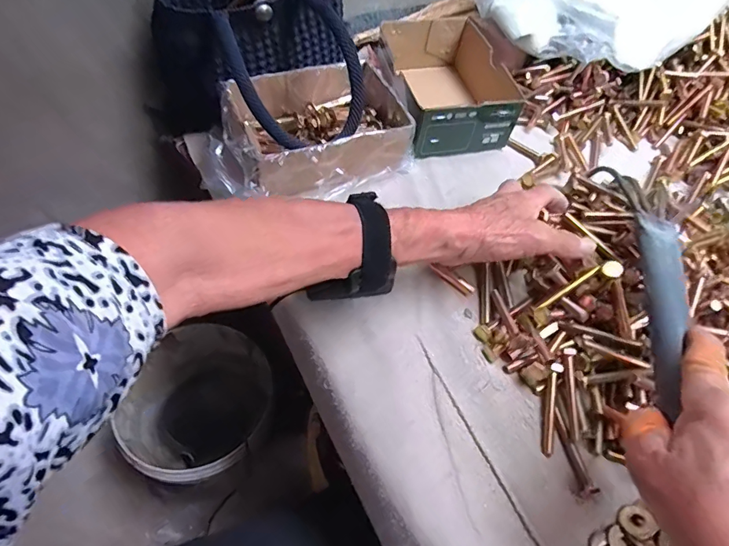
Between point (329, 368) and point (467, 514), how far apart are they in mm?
139

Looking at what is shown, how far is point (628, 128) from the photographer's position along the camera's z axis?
55.2 centimetres

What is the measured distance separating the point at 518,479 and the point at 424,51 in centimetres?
50.9

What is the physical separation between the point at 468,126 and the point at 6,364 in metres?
0.445

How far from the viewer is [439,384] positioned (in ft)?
1.088

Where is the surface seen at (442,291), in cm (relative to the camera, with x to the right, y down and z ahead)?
(6.9, 1.7, 38.9)

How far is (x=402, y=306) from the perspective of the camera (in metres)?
0.368

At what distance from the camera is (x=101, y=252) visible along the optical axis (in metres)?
0.191

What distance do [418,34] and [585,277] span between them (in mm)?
379

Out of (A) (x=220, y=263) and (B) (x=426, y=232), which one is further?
(B) (x=426, y=232)

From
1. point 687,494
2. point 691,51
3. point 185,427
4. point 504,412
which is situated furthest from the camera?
point 185,427

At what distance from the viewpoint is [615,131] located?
1.801 feet

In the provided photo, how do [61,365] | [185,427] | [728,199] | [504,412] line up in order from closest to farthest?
1. [61,365]
2. [504,412]
3. [728,199]
4. [185,427]

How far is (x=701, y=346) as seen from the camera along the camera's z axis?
25.5 cm

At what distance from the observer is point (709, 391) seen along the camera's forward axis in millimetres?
219

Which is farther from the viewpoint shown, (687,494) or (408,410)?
(408,410)

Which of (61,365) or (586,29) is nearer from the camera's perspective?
(61,365)

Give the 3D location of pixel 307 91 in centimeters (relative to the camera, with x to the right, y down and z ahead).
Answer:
(-6.2, -19.9, 47.9)

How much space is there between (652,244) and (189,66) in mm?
452

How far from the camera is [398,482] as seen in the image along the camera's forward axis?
30.0cm

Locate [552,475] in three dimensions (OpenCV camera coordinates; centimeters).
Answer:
(13.2, 14.2, 30.9)

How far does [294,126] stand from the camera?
450 millimetres

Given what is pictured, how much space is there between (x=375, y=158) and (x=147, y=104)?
0.273m
